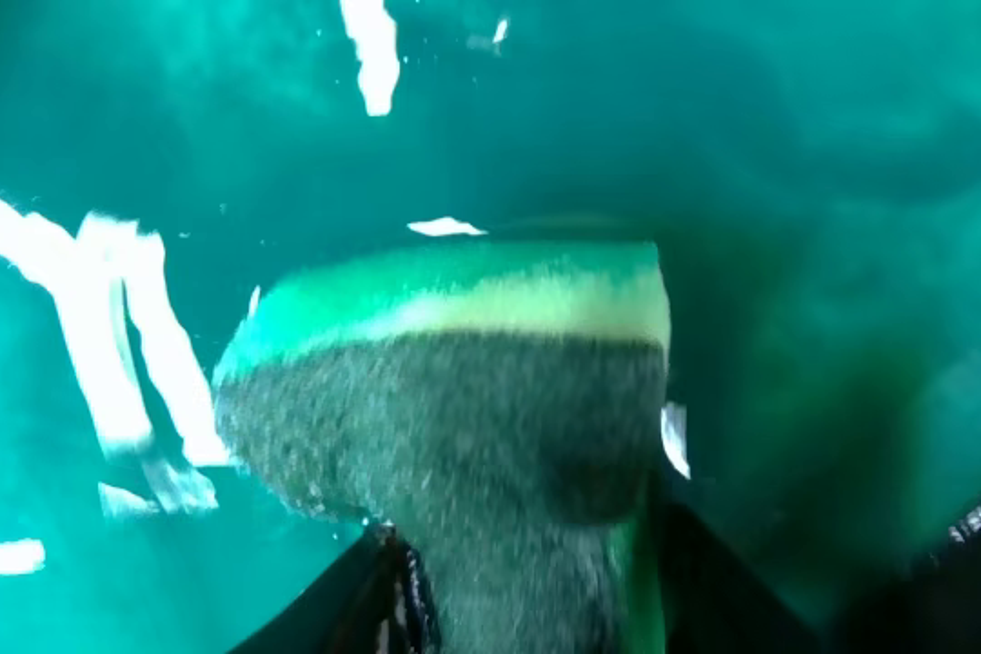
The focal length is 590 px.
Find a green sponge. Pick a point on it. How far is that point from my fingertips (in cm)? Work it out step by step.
Where the fingertips would meet: at (537, 537), depth ≈ 9.5 cm
Green sponge: at (442, 373), depth ≈ 6.8 cm
Ahead = object depth - fingertip depth = 6.8 - 9.5 = -2.7 cm
Right of the fingertips ≈ -1.1 cm
Down from the fingertips ≈ -2.9 cm
Straight-line distance = √(ahead² + right² + down²) = √((-2.7)² + (-1.1)² + (-2.9)²) = 4.1 cm
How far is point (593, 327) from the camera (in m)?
0.068
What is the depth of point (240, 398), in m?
0.073
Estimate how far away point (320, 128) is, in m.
0.084
